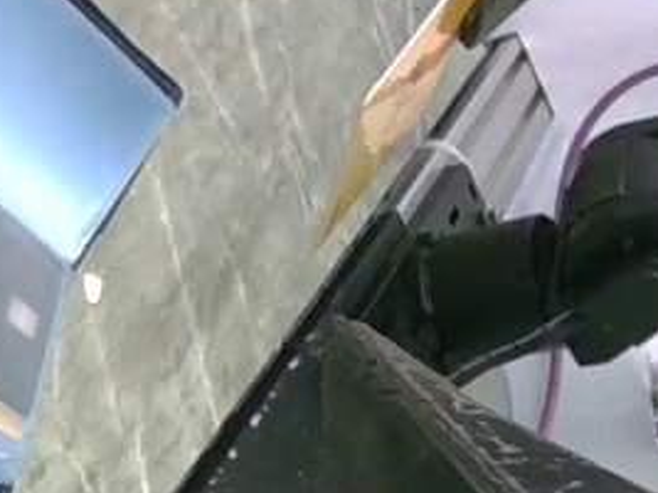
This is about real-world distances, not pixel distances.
point-to-point distance the spot at (425, 129)–the spot at (33, 319): 34.8 cm
nearest to cam (the spot at (117, 309)|the spot at (33, 319)): The spot at (33, 319)
camera-to-spot at (614, 279) distance: 45.0 cm
distance between the spot at (259, 294) and the spot at (117, 309): 8.7 cm
